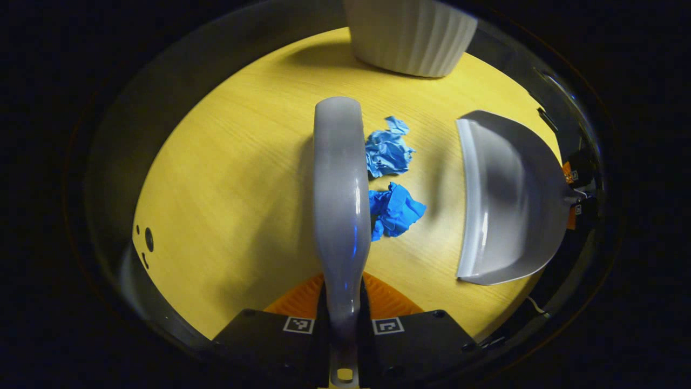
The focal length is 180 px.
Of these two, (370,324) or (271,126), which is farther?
(271,126)

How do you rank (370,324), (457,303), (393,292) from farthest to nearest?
(457,303)
(393,292)
(370,324)

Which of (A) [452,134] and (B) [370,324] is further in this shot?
(A) [452,134]

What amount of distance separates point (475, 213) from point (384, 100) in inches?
8.03

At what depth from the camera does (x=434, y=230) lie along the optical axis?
0.541 ft

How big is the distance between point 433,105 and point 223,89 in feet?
1.24

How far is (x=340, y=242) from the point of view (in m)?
0.08

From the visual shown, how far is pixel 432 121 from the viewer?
192 millimetres

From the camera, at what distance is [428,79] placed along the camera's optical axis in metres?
0.21

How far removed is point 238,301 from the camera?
0.487ft

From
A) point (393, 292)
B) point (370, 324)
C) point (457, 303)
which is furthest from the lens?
point (457, 303)

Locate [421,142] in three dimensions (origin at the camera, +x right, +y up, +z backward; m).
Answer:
(0.092, 0.073, -0.184)

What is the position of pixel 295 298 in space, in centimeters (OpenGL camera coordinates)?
(-3.1, -7.3, -8.6)

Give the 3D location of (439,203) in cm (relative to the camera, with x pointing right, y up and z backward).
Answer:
(10.4, -1.0, -17.0)

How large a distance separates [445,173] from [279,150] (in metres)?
0.20

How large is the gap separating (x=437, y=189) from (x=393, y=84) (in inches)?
7.47

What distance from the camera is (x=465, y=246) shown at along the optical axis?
0.526 ft

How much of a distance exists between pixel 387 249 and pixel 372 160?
0.330 feet

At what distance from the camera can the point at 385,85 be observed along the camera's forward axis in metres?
0.20

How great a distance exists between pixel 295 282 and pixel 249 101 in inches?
11.39

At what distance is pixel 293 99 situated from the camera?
0.636ft

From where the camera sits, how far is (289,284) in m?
0.15

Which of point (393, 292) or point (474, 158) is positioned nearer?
point (393, 292)
